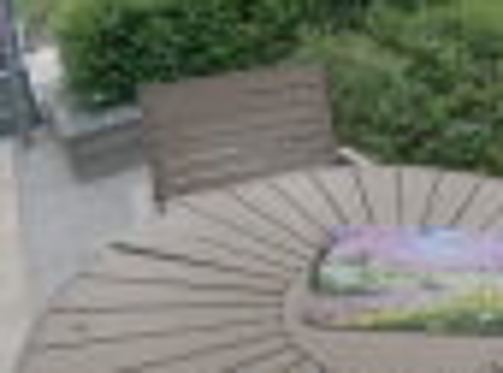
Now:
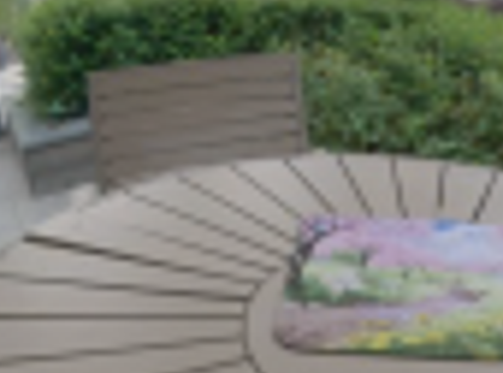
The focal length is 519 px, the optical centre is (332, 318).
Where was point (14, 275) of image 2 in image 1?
[106, 276]
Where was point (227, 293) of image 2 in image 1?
[268, 288]
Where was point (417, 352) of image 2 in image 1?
[390, 327]
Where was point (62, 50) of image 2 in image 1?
[98, 44]
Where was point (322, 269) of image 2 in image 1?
[333, 269]
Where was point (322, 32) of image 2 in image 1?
[351, 17]
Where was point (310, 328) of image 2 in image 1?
[322, 311]
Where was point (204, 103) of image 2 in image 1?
[241, 111]
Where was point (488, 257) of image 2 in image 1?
[454, 257]
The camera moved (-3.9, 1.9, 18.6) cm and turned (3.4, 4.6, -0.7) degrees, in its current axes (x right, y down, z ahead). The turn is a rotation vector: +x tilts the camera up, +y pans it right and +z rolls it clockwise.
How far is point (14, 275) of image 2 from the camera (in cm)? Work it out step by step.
Match in image 1: (106, 276)
Lens distortion: too large to triangulate
Depth by eye: about 40.8 cm
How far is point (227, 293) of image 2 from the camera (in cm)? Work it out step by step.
Match in image 1: (268, 288)
Lens distortion: small
Corrected for the turn = (268, 288) rotated by (-3.4, -4.6, 0.7) degrees = (226, 318)
Parallax in y = 318 - 293 = 25 px
Pixels from centre = 318 - 318 = 0 px
Depth = (focal length * move down - pixels from centre * move ahead) / parallax = (519 * 1.9 - 0 * 18.6) / 25 = (986.1 - 0) / 25 = 986.1 / 25 = 39.4 cm
